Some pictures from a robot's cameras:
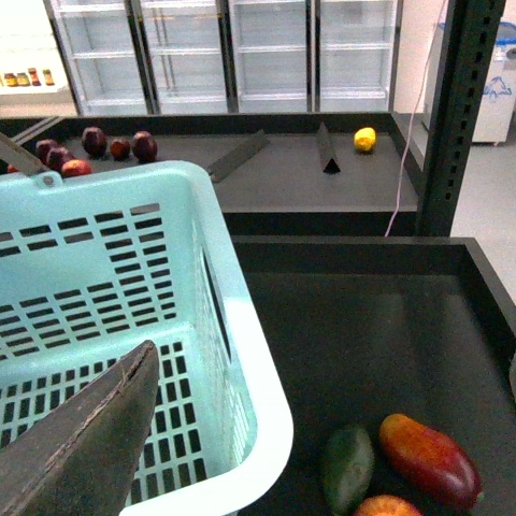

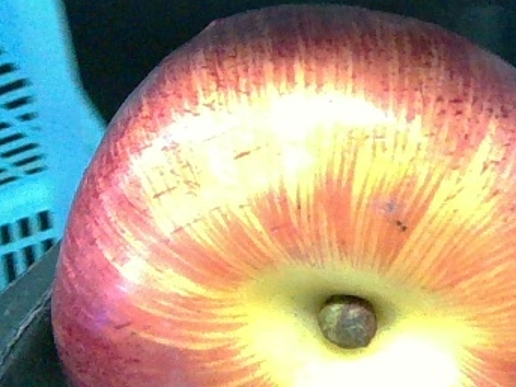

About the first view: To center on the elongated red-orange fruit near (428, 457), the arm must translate right.
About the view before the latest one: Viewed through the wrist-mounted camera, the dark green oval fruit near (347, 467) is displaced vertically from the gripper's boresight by 0.35m down.
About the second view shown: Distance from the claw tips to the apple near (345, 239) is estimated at 0.04m.
